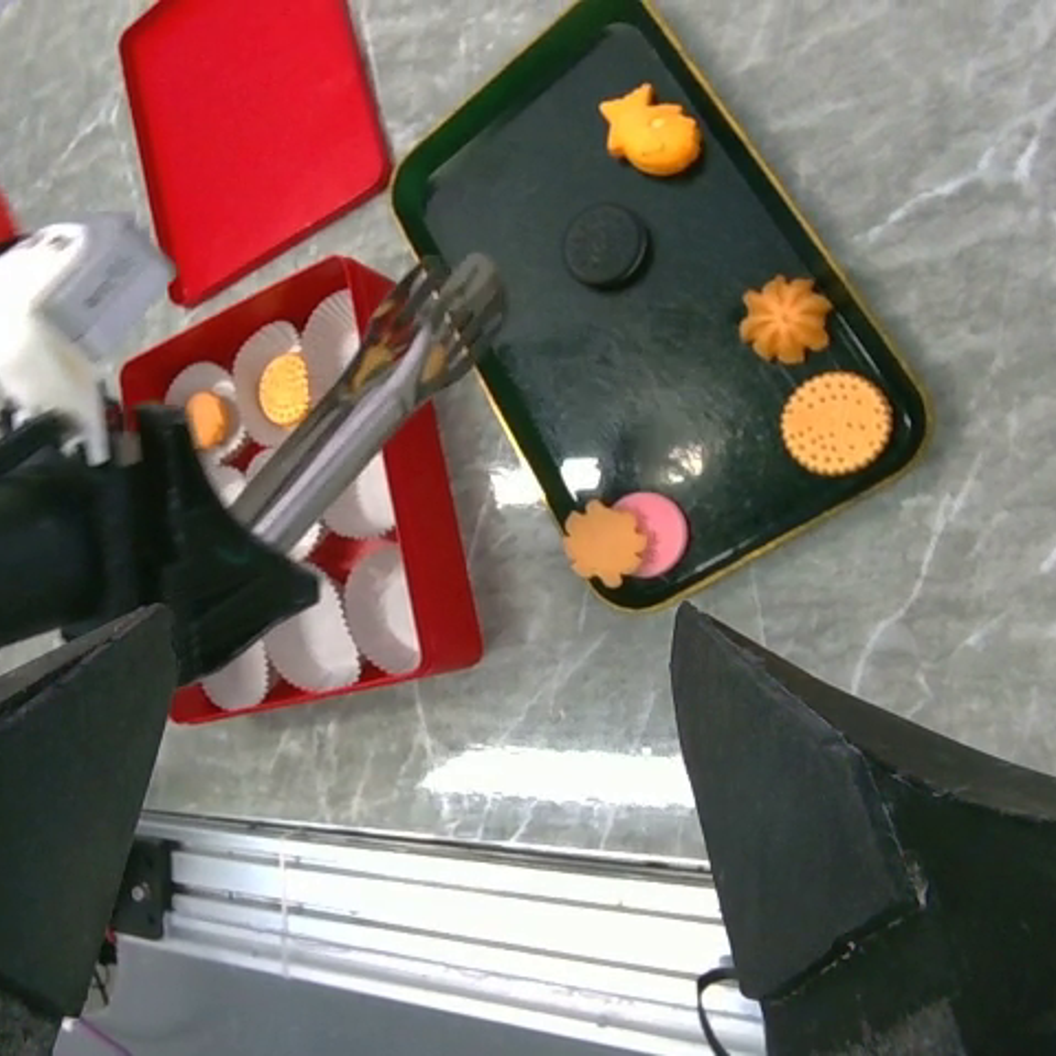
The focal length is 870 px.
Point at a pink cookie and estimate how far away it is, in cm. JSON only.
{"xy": [658, 515], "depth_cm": 44.9}
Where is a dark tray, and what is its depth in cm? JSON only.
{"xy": [630, 390], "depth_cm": 46.8}
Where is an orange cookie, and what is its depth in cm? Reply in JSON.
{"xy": [834, 423], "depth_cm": 40.6}
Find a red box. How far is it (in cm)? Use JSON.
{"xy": [427, 533], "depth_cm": 48.7}
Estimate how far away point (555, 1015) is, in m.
0.47
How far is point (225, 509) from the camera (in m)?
0.31
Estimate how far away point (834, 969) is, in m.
0.09
